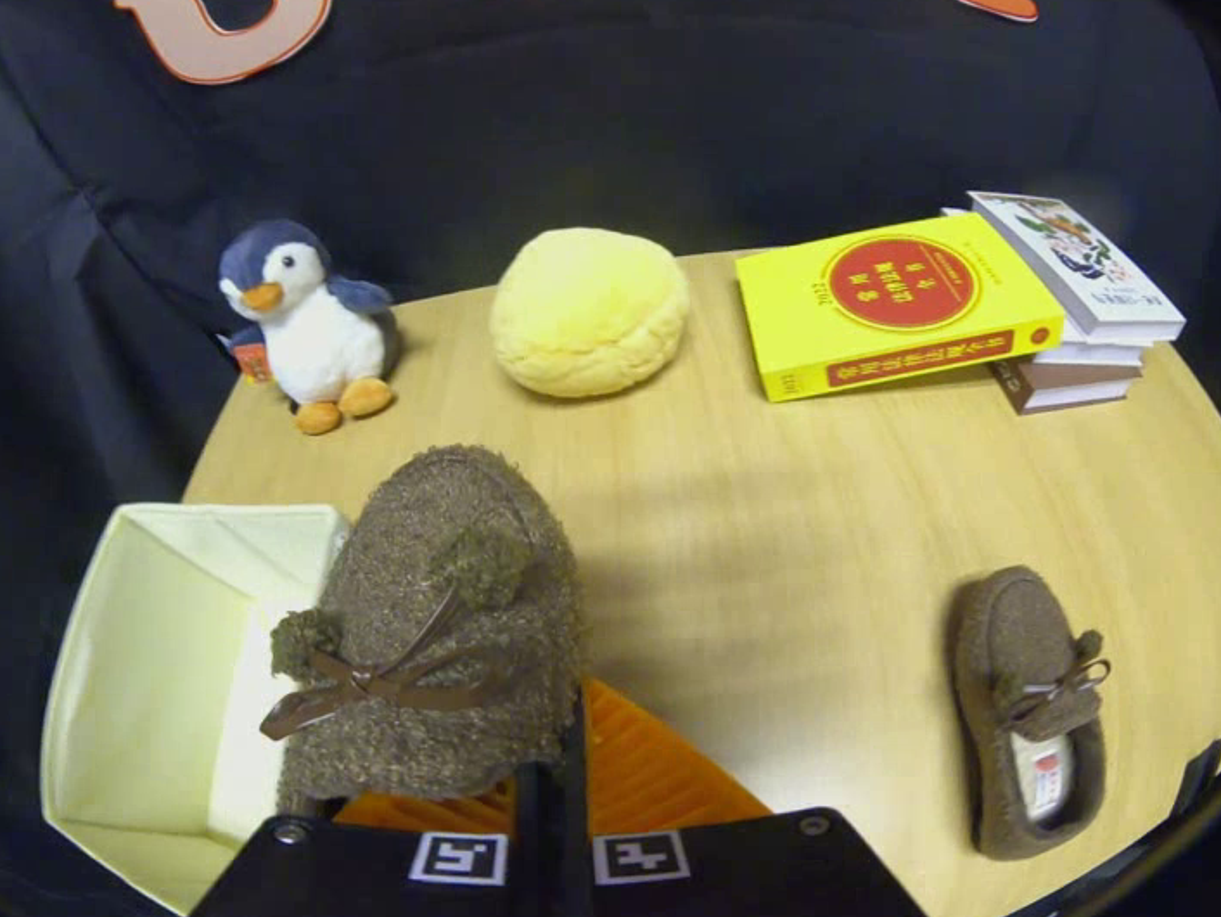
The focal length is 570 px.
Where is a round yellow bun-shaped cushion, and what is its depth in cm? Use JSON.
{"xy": [588, 312], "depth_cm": 41.2}
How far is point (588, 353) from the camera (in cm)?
42.4
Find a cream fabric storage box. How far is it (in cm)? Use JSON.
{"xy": [158, 672], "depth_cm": 29.6}
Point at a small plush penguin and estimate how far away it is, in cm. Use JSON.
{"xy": [306, 326], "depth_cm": 47.9}
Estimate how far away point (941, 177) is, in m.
0.454
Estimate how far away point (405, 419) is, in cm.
52.7
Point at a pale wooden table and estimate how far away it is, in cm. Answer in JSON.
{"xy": [815, 570], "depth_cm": 34.7}
